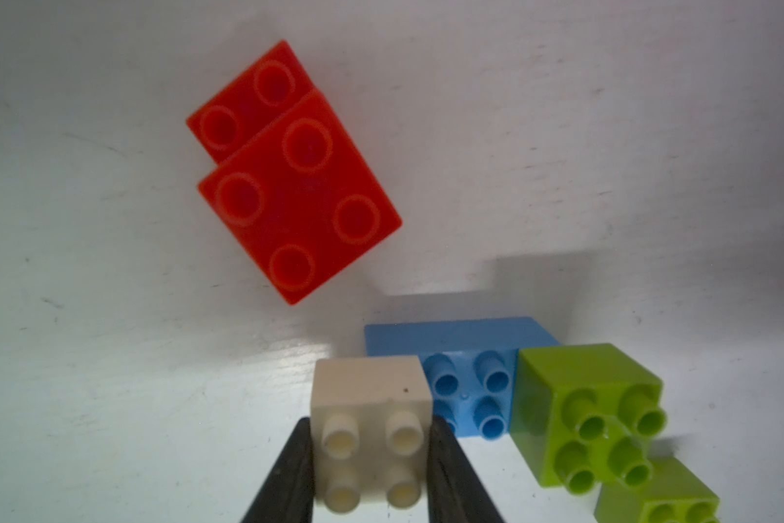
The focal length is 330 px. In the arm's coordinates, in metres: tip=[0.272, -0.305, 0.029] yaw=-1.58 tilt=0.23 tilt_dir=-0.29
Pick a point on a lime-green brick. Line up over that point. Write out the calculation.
Lime-green brick: at (666, 513)
Going straight down, the gripper lands at: (374, 434)
Error right in the image ~ 0.104 m
Error up in the image ~ -0.043 m
Image right, in the arm's axes = (cos(yaw), sin(yaw)) = (cos(-1.58), sin(-1.58)) = (-0.009, -1.000)
Image up, in the arm's axes = (-sin(yaw), cos(yaw)) = (1.000, -0.009)
Move = error right * image right + error up * image up = 0.104 * (-0.009, -1.000) + (-0.043) * (1.000, -0.009) = (-0.044, -0.104) m
Goal = tip + move = (0.272, -0.305) + (-0.044, -0.104) = (0.228, -0.409) m
Distance to move = sqrt((-0.044)**2 + (-0.104)**2) = 0.113 m
Lined up to begin with (within 0.02 m)? 0.113 >= 0.02, so no
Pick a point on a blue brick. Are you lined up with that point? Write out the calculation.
Blue brick: at (467, 351)
Going straight down, the gripper lands at: (374, 434)
Error right in the image ~ 0.028 m
Error up in the image ~ 0.020 m
Image right, in the arm's axes = (cos(yaw), sin(yaw)) = (cos(-1.58), sin(-1.58)) = (-0.009, -1.000)
Image up, in the arm's axes = (-sin(yaw), cos(yaw)) = (1.000, -0.009)
Move = error right * image right + error up * image up = 0.028 * (-0.009, -1.000) + 0.020 * (1.000, -0.009) = (0.020, -0.028) m
Goal = tip + move = (0.272, -0.305) + (0.020, -0.028) = (0.292, -0.333) m
Distance to move = sqrt(0.020**2 + (-0.028)**2) = 0.034 m
Lined up (within 0.02 m)? 0.034 >= 0.02, so no
